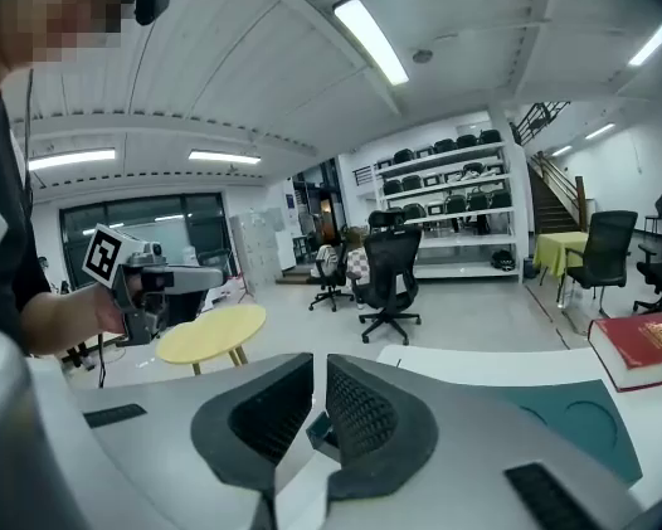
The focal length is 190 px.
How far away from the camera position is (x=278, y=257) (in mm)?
5047

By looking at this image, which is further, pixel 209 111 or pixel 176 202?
pixel 176 202

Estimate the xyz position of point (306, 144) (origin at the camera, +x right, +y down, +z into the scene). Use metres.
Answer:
(-0.479, -2.494, 3.510)

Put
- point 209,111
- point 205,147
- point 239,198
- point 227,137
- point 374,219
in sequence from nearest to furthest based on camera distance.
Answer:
point 374,219, point 209,111, point 227,137, point 205,147, point 239,198

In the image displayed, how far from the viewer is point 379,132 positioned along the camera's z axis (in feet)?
9.92

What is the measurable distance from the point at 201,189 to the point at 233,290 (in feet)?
8.40

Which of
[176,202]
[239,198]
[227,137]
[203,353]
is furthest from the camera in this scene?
[239,198]

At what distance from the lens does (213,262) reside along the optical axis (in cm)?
427.8

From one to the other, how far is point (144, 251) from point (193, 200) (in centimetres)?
502.3

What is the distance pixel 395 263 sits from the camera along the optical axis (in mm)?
1498

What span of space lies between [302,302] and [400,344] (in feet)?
5.98

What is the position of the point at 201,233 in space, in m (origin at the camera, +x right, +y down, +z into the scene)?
(-3.159, -0.774, 4.061)

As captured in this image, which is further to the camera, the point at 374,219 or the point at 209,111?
the point at 209,111

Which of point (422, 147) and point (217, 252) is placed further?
point (217, 252)

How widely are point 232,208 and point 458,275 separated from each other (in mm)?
5004

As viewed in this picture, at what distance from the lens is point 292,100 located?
2.04 metres

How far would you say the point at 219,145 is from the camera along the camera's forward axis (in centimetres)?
265.5

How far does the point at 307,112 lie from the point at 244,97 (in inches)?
39.89

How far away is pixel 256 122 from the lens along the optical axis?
235.3cm

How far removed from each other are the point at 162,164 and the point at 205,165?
2.917ft

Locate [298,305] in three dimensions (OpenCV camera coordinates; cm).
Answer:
(-50.7, 64.4, 296.7)

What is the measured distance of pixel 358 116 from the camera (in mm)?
2758

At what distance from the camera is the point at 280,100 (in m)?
1.98
